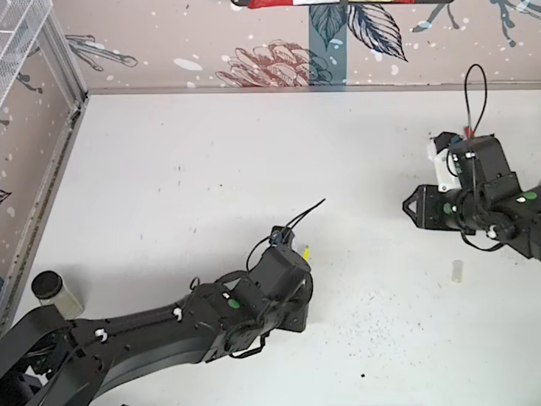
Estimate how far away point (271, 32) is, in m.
1.175
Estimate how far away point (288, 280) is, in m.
0.689
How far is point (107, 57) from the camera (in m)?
1.206
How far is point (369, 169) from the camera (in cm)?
109.9
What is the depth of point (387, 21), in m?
1.154
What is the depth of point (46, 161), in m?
1.169
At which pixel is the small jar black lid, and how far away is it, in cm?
(48, 284), 84.4 cm
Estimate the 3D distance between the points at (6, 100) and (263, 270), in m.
0.469
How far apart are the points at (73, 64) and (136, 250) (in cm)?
50.0
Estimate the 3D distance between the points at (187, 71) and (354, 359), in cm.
72.6
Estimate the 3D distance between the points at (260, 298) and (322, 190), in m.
0.408
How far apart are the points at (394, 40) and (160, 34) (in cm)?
51.4
